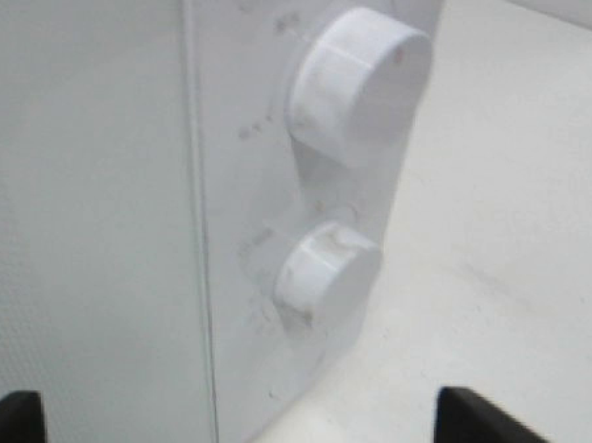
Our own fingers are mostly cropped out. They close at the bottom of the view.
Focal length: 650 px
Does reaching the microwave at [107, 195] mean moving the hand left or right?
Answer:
Left!
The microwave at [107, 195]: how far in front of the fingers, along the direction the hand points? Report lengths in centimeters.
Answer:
About 6.2 cm.
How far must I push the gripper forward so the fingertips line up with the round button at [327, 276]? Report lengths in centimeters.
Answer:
Looks like 13.1 cm.
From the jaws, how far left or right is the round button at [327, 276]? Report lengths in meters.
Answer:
Looks like 0.036 m to the right.
